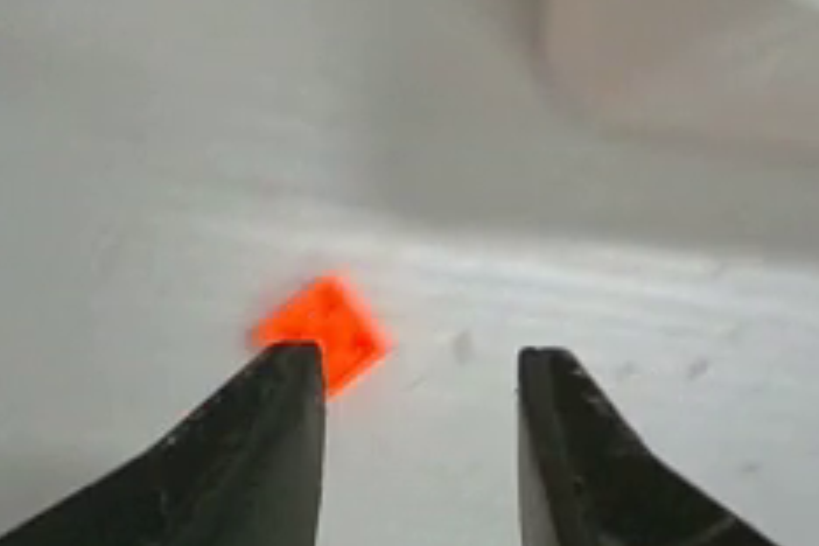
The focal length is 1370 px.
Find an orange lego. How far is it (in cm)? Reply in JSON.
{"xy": [323, 313], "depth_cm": 22.3}
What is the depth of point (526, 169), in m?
0.239
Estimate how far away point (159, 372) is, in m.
0.215
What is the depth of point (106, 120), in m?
0.218
